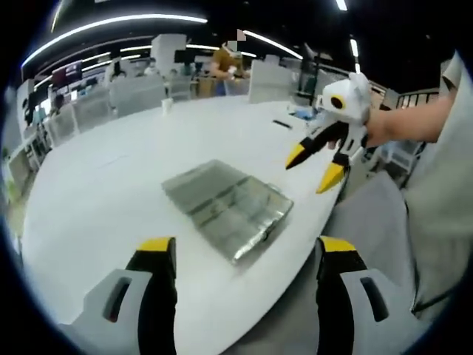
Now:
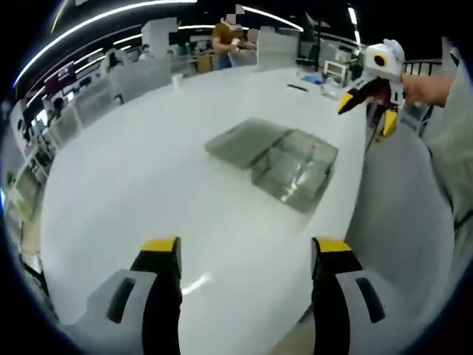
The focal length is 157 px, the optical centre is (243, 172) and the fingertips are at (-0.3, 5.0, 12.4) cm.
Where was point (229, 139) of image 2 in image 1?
[184, 181]
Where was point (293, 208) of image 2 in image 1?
[230, 262]
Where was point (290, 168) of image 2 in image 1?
[237, 219]
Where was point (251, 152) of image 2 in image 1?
[199, 199]
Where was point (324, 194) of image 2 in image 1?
[266, 251]
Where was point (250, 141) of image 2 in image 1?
[204, 186]
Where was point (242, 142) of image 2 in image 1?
[195, 186]
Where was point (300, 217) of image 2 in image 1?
[234, 272]
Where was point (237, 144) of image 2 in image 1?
[190, 188]
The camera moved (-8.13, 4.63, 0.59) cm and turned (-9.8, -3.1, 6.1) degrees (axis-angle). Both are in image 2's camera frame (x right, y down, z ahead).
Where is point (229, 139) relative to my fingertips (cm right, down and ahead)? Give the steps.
Match in image 1: (184, 181)
Lens distortion: small
Corrected for the turn = (184, 181) rotated by (9.8, 3.1, -6.1) degrees = (193, 160)
Shift in x = 193 − 229 = -36 px
Pixels from centre = 193 − 243 = -50 px
Depth = (focal length × move right − pixels from centre × move ahead) / shift = (157 × (-8.13) − (-50) × 0.59) / (-36) = (-1276.41 − (-29.5)) / (-36) = -1246.91 / (-36) = 34.6 cm
Right of the camera = (x − centre x) × depth / focal length = (229 − 243) × 34.6 / 157 = -3.1 cm
Down from the camera = (y − centre y) × depth / focal length = (139 − 172) × 34.6 / 157 = -7.3 cm
From the fingertips = (right, down, depth) − fingertips = (-3.1, -7.3, 34.6) − (-0.3, 5.0, 12.4) = (-2.8, -12.3, 22.2) cm
Would the fingertips close on that exact spot? no
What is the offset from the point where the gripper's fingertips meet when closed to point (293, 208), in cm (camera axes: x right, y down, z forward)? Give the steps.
Match in image 1: (230, 262)
Lens distortion: too large to triangulate
Depth by eye ≈ 24.5 cm
Right of the camera ≈ 8.3 cm
Down from the camera ≈ 6.0 cm
From the fingertips = (right, down, depth) − fingertips = (8.3, 6.0, 24.5) − (-0.3, 5.0, 12.4) = (8.6, 1.0, 12.1) cm
Would the fingertips close on that exact spot? no
